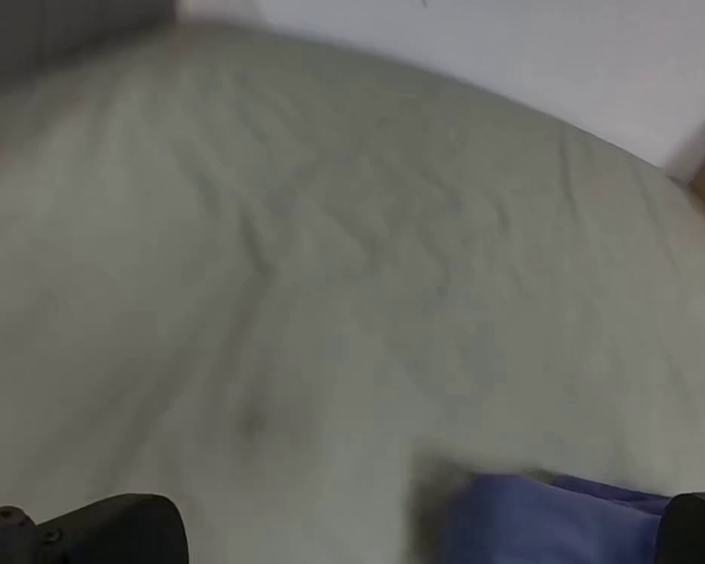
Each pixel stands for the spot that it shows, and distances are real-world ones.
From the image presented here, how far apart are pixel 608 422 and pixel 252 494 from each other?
28.0 cm

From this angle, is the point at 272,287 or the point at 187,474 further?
the point at 272,287

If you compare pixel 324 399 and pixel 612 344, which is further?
pixel 612 344

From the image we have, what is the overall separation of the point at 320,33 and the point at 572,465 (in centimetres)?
104.0

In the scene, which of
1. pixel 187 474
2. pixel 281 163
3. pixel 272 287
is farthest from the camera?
pixel 281 163

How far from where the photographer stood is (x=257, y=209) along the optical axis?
1.274 ft

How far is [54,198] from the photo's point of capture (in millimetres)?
339

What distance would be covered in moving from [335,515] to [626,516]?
0.550 ft

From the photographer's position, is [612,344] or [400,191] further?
[400,191]

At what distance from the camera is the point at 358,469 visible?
23.9 cm

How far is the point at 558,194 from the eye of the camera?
0.59 meters

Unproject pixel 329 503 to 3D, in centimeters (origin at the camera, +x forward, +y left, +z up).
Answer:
(22.1, 1.6, -12.4)

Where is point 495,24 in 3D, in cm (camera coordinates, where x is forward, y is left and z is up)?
(84.9, -31.4, 61.2)

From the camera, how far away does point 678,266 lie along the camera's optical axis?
21.48 inches

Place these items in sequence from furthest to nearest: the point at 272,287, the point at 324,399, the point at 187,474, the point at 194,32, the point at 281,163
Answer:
the point at 194,32, the point at 281,163, the point at 272,287, the point at 324,399, the point at 187,474

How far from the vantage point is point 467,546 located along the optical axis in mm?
195

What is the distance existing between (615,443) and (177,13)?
1.22 metres

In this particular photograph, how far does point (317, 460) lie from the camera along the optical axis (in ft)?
0.78

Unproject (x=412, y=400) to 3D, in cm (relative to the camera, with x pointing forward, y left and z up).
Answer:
(28.2, -3.9, -8.0)

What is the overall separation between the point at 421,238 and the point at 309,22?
805mm

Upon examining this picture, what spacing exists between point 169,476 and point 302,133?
0.43m

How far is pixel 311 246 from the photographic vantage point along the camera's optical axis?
369 mm

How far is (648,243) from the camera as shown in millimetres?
568
